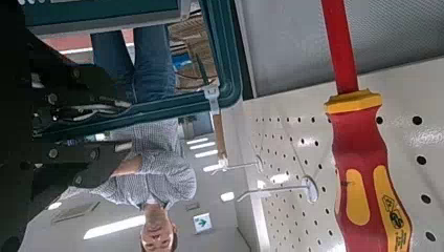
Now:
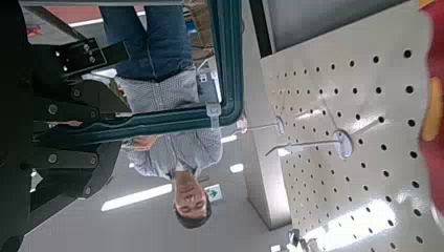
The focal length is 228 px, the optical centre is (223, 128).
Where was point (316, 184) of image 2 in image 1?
[291, 224]
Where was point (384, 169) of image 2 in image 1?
hidden
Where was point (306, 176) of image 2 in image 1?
[282, 216]
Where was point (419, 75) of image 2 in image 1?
hidden
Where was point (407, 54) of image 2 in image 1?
hidden
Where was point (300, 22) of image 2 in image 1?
[275, 74]
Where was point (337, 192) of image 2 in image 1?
[308, 234]
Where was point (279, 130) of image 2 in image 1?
[258, 169]
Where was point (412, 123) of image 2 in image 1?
hidden
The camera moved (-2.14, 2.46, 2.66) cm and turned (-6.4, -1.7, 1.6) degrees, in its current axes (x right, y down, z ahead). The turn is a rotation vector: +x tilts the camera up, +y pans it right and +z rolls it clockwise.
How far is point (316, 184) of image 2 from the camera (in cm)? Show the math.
Same point in image 1: (291, 224)
Lens distortion: small
Corrected for the turn = (291, 224) rotated by (6.4, 1.7, -1.6) degrees = (298, 194)
Parallax in x = 298 − 316 = -18 px
Pixels from centre = 298 − 223 = 75 px
Depth = (focal length × move right − pixels from centre × move ahead) ÷ parallax = (228 × (-2.14) − 75 × 2.66) ÷ (-18) = (-487.92 − 199.5) ÷ (-18) = -687.42 ÷ (-18) = 38.2 cm
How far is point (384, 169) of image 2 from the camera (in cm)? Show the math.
Same point in image 1: hidden, so can't triangulate
Estimated depth ≈ 23.2 cm
